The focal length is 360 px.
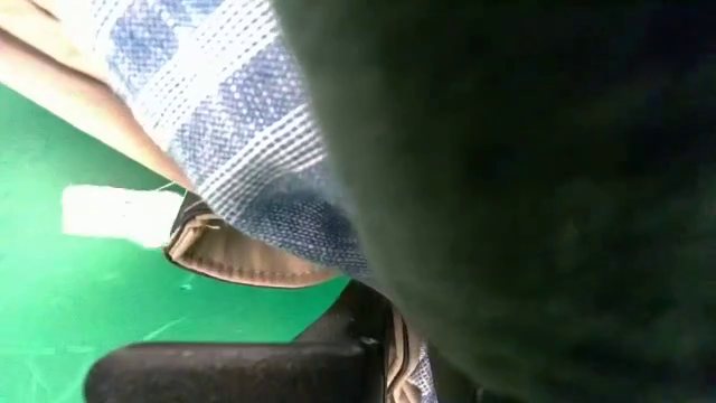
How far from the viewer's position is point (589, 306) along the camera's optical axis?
4.7 cm

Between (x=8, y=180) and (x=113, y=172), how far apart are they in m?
0.035

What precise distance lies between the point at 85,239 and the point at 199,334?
0.216 feet

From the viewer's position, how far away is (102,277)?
0.513 ft

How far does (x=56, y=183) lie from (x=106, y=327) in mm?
65

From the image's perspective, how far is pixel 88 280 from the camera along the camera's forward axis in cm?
15.4

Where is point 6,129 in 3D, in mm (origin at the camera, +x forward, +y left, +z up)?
(146, 144, 31)

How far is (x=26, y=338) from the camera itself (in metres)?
0.143

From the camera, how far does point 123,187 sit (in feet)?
0.530

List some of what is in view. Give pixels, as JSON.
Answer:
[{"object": "tan garment", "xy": [242, 258]}, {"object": "green garment", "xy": [537, 168]}]

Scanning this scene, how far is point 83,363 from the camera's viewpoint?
0.496ft

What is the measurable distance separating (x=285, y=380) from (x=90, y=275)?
161 millimetres

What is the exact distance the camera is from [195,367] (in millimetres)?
36

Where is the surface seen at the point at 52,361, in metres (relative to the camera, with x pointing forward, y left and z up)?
(0.146, 0.126, -0.064)

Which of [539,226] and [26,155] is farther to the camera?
[26,155]

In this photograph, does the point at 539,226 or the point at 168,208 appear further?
the point at 168,208

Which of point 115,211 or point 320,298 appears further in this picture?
point 320,298

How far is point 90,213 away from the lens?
15.6 centimetres
